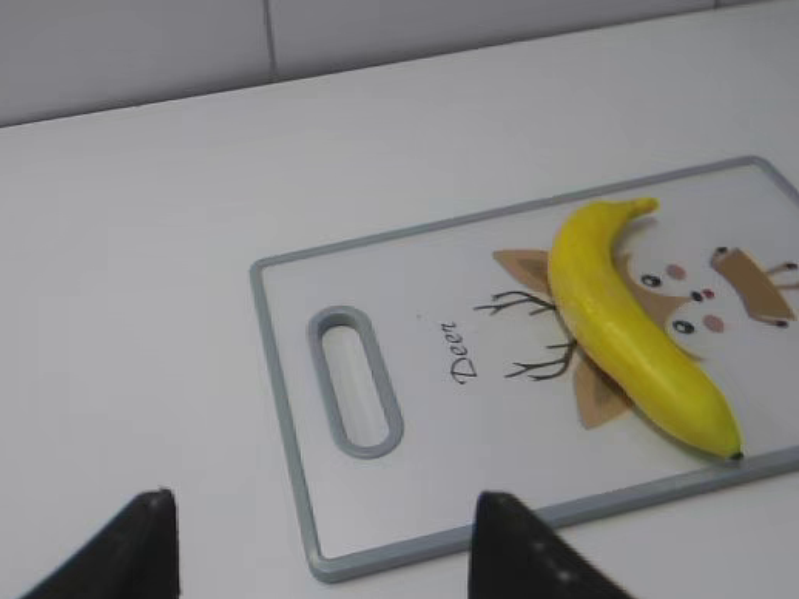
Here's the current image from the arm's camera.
**Question:** Which side of the gripper, right or left, faces toward the banana in the camera image?
**Answer:** right

**Question:** Is nudging the banana to the right in the camera frame the way to close the gap between it and the gripper?
**Answer:** no

